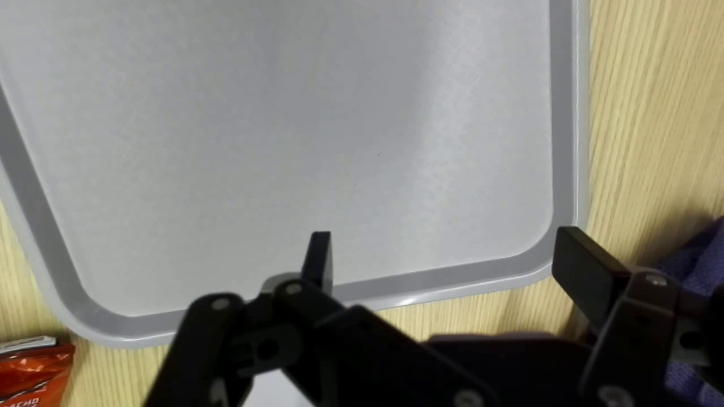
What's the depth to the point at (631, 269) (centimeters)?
About 12 cm from the camera.
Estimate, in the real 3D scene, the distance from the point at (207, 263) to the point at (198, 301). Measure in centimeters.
Best guess: 23 cm.
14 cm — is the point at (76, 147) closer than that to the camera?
No
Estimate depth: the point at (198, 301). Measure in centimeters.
Approximately 11 cm.
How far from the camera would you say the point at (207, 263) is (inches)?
Close to 13 in.
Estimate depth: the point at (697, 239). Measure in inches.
Maybe 13 in.
